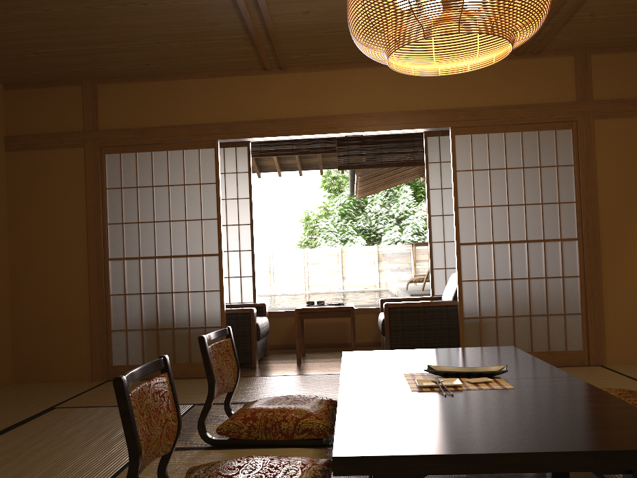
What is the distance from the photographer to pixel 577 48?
4.84m

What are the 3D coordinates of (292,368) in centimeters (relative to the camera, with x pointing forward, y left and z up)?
(523, 23, -112)

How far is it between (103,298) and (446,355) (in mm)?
3009

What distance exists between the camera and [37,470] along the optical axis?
2.69m

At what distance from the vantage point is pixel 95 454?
9.54 ft

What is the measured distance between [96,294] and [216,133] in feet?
5.42

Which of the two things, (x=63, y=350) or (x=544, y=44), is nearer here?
(x=544, y=44)

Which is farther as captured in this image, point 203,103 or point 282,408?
point 203,103

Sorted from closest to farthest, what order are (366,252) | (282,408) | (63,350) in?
(282,408) → (63,350) → (366,252)

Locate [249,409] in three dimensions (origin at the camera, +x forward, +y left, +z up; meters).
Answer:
(3.03, 0.35, -0.86)

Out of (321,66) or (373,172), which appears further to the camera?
(373,172)

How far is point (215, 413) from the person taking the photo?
364 cm

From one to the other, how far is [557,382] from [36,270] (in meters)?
4.22

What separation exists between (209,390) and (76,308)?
8.21ft

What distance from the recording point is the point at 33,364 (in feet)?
16.4

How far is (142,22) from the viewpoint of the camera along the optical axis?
13.1 feet

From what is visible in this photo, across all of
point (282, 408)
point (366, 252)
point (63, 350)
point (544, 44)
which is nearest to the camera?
point (282, 408)

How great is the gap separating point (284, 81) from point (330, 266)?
7.92 metres

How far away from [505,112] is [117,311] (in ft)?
19.6

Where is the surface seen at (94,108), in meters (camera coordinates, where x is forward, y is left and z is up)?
(5.06, 1.86, 1.08)

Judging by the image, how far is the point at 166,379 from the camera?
2283mm

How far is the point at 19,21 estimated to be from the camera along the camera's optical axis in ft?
12.7

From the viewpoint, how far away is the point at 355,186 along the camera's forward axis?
35.3 ft
